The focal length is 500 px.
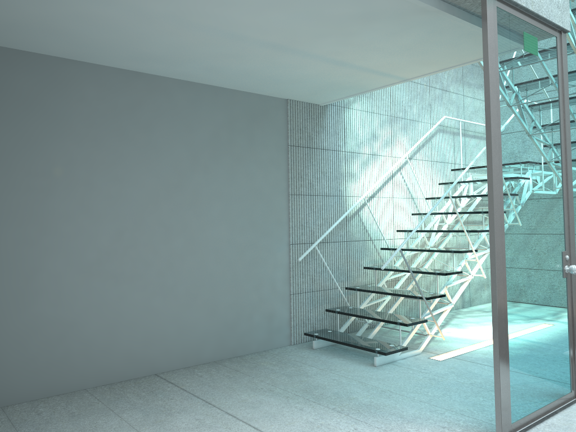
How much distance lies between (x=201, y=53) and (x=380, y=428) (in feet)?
7.43

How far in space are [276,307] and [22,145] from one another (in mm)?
2141

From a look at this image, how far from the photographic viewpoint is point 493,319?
2.25 metres

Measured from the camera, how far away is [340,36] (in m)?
2.74

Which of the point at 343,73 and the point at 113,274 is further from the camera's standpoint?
the point at 343,73

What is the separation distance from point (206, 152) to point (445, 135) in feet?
9.88

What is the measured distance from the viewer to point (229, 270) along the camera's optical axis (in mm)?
3683

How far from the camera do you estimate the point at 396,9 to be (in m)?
2.40

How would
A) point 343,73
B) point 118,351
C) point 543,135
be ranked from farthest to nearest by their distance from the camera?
point 343,73 > point 118,351 > point 543,135

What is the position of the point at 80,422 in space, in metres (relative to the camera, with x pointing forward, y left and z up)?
(2.50, 1.04, -1.12)

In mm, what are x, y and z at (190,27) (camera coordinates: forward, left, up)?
(2587, 506, 887)

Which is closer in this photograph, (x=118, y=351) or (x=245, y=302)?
(x=118, y=351)

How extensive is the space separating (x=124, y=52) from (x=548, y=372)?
2905 mm

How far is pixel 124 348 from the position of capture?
317 cm

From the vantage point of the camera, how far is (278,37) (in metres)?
2.75

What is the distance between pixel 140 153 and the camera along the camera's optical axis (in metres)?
3.29

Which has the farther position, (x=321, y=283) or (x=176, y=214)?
(x=321, y=283)

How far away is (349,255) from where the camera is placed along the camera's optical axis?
14.7 ft

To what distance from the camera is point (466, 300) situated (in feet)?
18.4

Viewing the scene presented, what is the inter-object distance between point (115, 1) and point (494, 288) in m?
2.16

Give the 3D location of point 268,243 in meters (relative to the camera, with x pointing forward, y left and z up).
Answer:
(3.92, 0.16, -0.35)

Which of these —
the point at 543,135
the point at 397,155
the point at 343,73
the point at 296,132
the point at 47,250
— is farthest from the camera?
the point at 397,155

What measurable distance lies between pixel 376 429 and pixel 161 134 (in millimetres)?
2248
